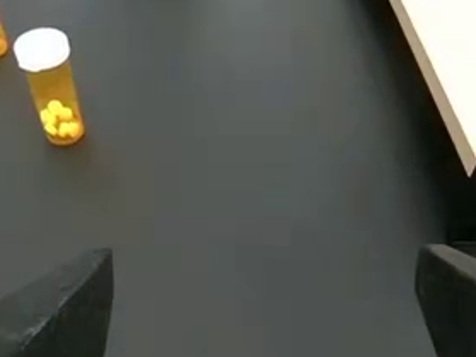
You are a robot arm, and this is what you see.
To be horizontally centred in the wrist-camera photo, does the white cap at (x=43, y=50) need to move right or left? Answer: right
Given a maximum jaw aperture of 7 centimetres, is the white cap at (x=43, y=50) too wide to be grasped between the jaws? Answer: No
